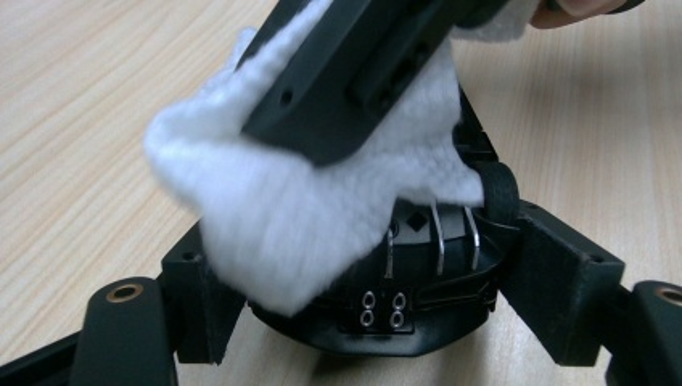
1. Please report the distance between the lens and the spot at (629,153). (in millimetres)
143 millimetres
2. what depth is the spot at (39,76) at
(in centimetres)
19.1 centimetres
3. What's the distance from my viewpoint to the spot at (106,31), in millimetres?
213 millimetres
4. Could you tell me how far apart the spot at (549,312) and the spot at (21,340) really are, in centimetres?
15.4 centimetres
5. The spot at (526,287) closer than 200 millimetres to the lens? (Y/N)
Y
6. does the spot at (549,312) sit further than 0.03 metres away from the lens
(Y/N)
Y
